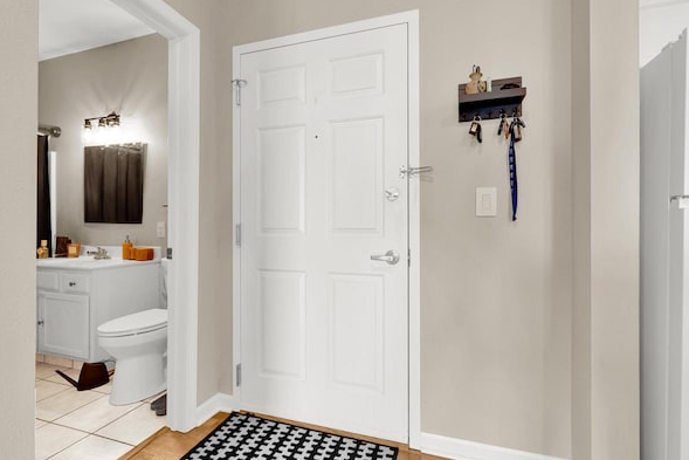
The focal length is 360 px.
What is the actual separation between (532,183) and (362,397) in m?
1.30

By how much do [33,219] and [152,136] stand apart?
2.40 meters

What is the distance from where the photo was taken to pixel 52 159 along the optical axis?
3301 mm

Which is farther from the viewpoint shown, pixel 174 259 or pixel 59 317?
pixel 59 317

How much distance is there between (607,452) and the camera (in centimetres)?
133

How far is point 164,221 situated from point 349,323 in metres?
1.89

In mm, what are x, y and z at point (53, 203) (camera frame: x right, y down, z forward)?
(-2677, -248, 3333)

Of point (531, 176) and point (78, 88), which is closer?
point (531, 176)

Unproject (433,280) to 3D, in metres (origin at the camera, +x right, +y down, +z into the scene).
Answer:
(0.42, 0.24, 1.73)

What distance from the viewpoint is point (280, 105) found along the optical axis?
78.4 inches

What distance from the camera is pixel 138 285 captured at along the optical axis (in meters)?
2.87

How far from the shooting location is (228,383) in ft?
6.94

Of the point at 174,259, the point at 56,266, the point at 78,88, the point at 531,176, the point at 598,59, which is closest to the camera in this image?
the point at 598,59

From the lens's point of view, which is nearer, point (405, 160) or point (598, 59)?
point (598, 59)

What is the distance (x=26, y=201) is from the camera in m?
0.79

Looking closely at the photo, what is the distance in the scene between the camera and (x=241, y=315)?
2.07 metres

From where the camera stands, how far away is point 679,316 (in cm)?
118

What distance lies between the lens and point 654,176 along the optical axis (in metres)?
1.34

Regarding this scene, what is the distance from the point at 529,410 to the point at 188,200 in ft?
6.24

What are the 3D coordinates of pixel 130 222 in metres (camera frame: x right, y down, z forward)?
(-1.77, -0.06, 3.00)

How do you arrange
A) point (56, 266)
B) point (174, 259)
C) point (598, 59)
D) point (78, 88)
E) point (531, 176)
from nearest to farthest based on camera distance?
point (598, 59), point (531, 176), point (174, 259), point (56, 266), point (78, 88)

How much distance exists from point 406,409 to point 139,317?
180 cm

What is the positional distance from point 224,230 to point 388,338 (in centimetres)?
111
